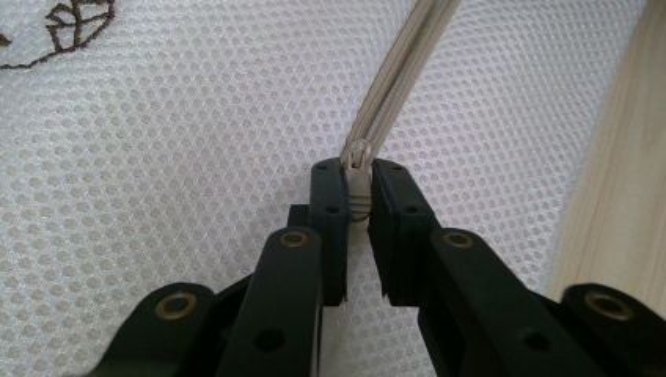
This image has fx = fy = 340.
Along the camera's viewing axis, the surface at column 464, row 68 is 14 centimetres out.
The zipper at column 409, row 63 lies at a distance from the surface at column 161, row 247 of about 11 centimetres.
The surface at column 161, row 247 appears at a camera distance of 11 centimetres.
Comparing the surface at column 581, row 190 with the surface at column 209, row 148, the nearer to the camera is the surface at column 209, row 148.
Looking through the camera, the zipper at column 409, row 63 is about 13 centimetres away.
